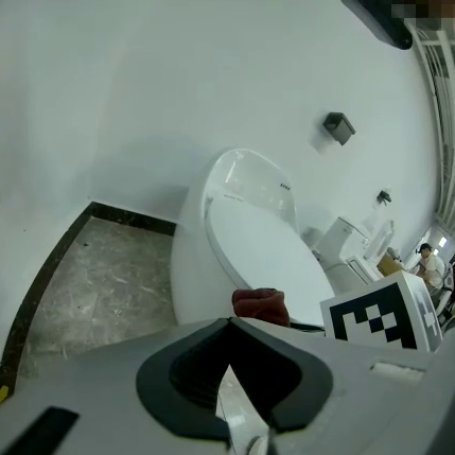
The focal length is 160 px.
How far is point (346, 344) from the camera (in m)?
0.062
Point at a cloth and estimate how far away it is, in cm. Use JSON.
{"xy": [260, 304], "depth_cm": 18.2}
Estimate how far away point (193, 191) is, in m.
0.482
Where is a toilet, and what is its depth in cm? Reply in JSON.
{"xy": [252, 241], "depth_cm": 34.7}
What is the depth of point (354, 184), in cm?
107.7
